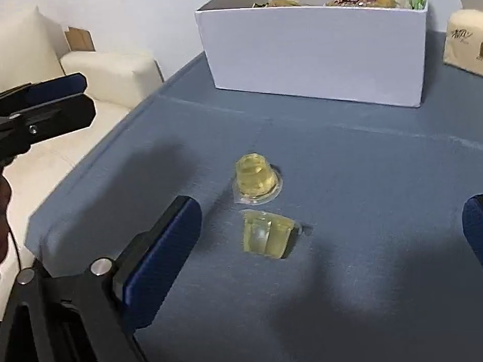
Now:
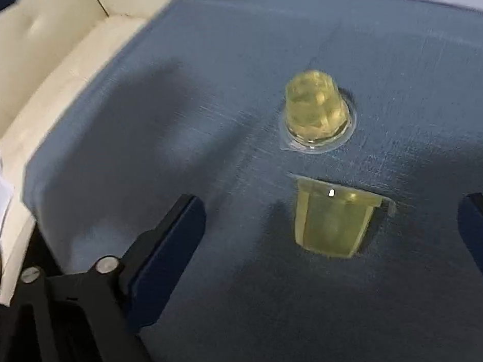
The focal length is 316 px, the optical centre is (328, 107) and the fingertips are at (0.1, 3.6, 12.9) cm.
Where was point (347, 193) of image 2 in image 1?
[274, 218]
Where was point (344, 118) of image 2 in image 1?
[274, 183]
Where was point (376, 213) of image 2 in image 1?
[293, 232]
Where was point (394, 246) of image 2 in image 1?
[305, 253]
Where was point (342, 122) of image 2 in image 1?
[272, 185]
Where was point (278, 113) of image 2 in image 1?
[232, 181]
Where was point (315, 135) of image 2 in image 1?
[255, 193]
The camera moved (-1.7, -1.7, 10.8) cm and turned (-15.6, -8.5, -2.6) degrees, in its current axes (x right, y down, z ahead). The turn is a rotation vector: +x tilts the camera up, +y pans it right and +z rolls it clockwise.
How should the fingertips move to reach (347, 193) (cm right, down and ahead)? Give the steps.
In image 1: (274, 218)
Lens distortion: too large to triangulate
Estimated depth ≈ 12.8 cm
Right of the camera = (x - centre x) * depth / focal length = (347 - 328) * 12.8 / 316 = 0.8 cm
Down from the camera = (y - centre y) * depth / focal length = (193 - 107) * 12.8 / 316 = 3.5 cm
From the fingertips = (right, down, depth) - fingertips = (0.8, 3.5, 12.8) - (0.1, 3.6, 12.9) = (0.7, -0.1, -0.1) cm
Between the fingers? yes
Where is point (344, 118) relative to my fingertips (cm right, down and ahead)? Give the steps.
In image 1: (274, 183)
Lens distortion: too large to triangulate
Estimated depth ≈ 18.0 cm
Right of the camera = (x - centre x) * depth / focal length = (344 - 328) * 18.0 / 316 = 0.9 cm
Down from the camera = (y - centre y) * depth / focal length = (118 - 107) * 18.0 / 316 = 0.6 cm
From the fingertips = (right, down, depth) - fingertips = (0.9, 0.6, 18.0) - (0.1, 3.6, 12.9) = (0.8, -3.0, 5.1) cm
Between the fingers? no
